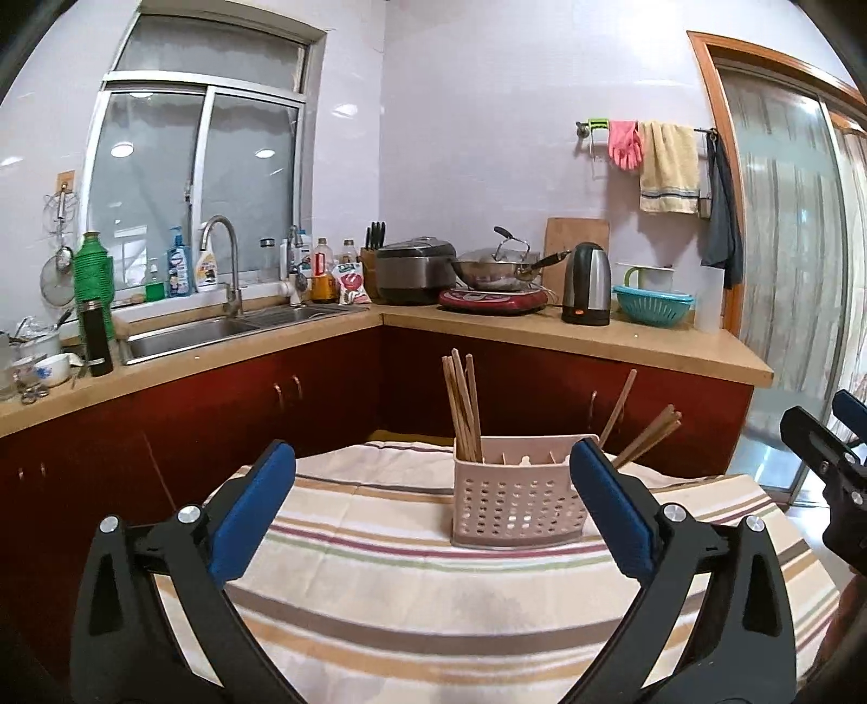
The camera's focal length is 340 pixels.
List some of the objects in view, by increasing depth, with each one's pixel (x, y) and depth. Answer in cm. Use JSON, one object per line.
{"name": "wooden chopstick", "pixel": [671, 422], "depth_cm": 28.3}
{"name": "wooden chopstick", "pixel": [665, 416], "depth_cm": 28.6}
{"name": "yellow towel", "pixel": [669, 170], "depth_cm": 82.1}
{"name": "electric kettle", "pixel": [586, 300], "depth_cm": 85.2}
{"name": "turquoise plastic basket", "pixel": [654, 308], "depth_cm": 85.5}
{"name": "pink rubber glove", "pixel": [625, 147], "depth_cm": 88.3}
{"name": "blue soap bottle", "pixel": [179, 256], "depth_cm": 94.2}
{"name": "metal wok", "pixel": [498, 269], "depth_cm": 104.0}
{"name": "red induction cooker", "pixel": [534, 299], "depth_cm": 107.2}
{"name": "rice cooker", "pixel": [414, 271], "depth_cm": 117.1}
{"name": "wooden cutting board", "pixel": [562, 233], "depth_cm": 120.5}

